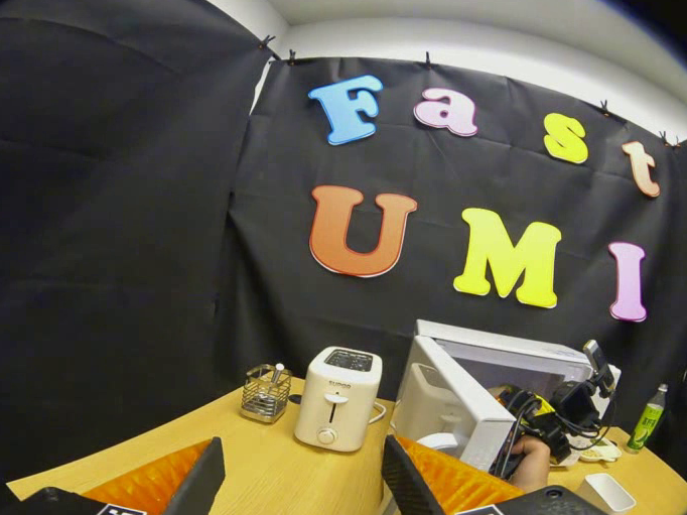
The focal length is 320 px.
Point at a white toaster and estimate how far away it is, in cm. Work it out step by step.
Location: (340, 384)
Edge pixels: (303, 390), (373, 407)
Apparent span = √((373 − 303)² + (407 − 390)²) = 72 px
True span ≈ 11.3 cm
Distance from the camera = focal length × true span ÷ apparent span = 320 × 11.3 ÷ 72 = 50.2 cm
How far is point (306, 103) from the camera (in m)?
0.902
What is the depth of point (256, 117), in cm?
88.5
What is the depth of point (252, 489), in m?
0.357
